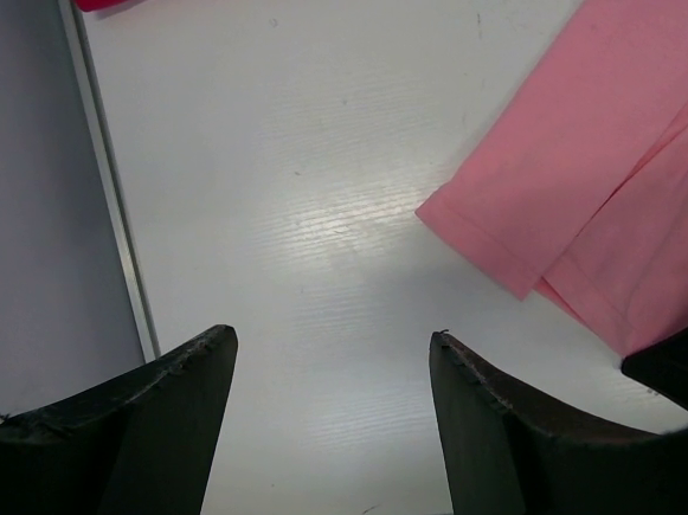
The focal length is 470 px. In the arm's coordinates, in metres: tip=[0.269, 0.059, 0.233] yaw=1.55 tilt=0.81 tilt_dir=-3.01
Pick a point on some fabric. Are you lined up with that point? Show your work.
Fabric: at (589, 200)
Where the gripper would land if lowered straight down: (384, 287)
Offset right in the picture ≈ 0.147 m
Offset up in the picture ≈ 0.066 m
Picture right, in the arm's axes = (cos(yaw), sin(yaw)) = (cos(1.55), sin(1.55)) = (0.021, 1.000)
Picture up, in the arm's axes = (-sin(yaw), cos(yaw)) = (-1.000, 0.021)
Move = offset right × picture right + offset up × picture up = 0.147 × (0.021, 1.000) + 0.066 × (-1.000, 0.021) = (-0.063, 0.148) m
Goal = tip + move = (0.269, 0.059) + (-0.063, 0.148) = (0.206, 0.207) m
Distance to move = √((-0.063)² + 0.148²) = 0.161 m
Lined up (within 0.02 m)? 0.161 ≥ 0.02, so no
